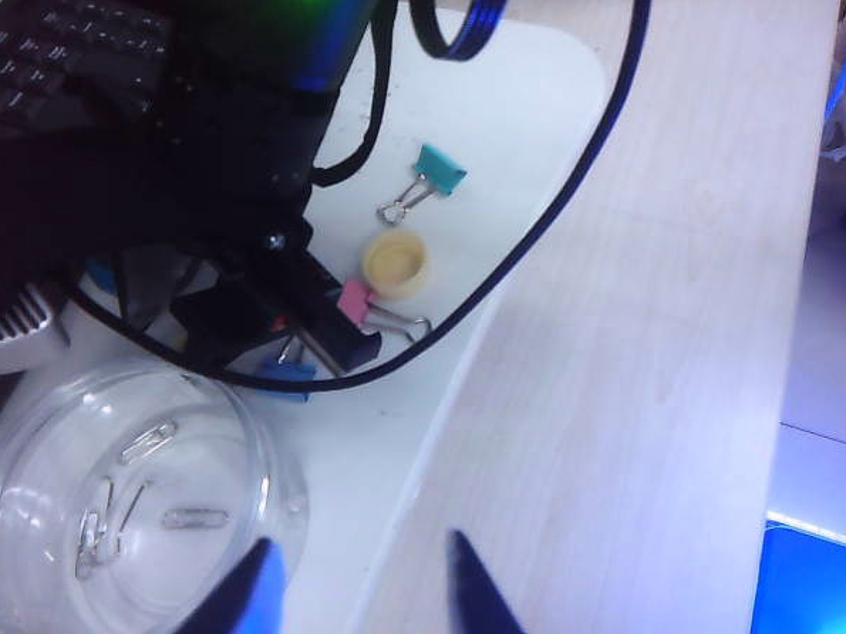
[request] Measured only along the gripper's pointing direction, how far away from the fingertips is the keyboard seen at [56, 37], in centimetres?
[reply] about 34.5 centimetres
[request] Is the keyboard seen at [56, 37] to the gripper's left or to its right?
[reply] left
